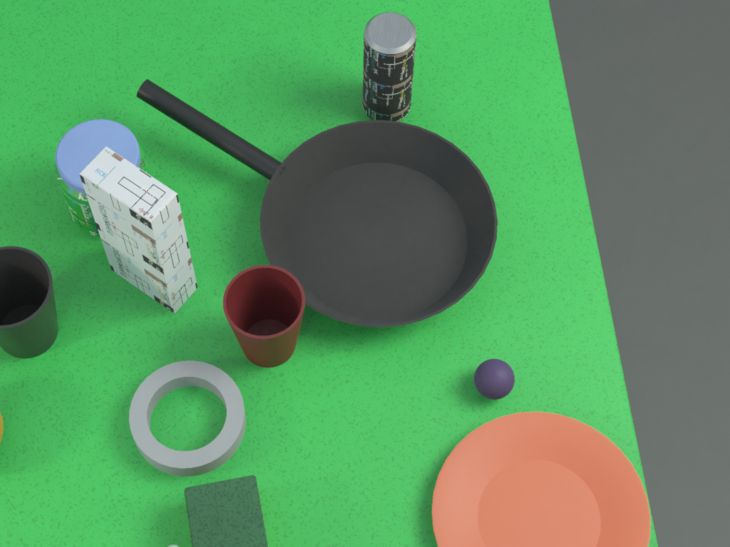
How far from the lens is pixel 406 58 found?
4.433 ft

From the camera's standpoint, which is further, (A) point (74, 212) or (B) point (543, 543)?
(A) point (74, 212)

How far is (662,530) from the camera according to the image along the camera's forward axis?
198.8cm

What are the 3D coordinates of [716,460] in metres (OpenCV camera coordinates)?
(0.538, 0.286, 2.040)

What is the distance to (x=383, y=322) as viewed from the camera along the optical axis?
131.2 centimetres

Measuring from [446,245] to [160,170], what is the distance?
0.32 m

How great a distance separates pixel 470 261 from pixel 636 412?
81.3cm

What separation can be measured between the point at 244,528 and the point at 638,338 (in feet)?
3.56

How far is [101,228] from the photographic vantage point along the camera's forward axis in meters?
1.28

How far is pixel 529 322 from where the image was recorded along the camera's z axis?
134.6 cm

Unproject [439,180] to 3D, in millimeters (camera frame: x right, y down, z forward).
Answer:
(79, -98, 1412)

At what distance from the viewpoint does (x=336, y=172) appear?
141.9 cm

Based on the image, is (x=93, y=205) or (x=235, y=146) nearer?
(x=93, y=205)

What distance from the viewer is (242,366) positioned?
1.32 m

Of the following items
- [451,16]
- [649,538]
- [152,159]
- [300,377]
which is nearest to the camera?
[649,538]

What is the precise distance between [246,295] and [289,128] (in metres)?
0.24

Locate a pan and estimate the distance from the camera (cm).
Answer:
(366, 215), 139.5 cm

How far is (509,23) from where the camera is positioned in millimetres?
1518
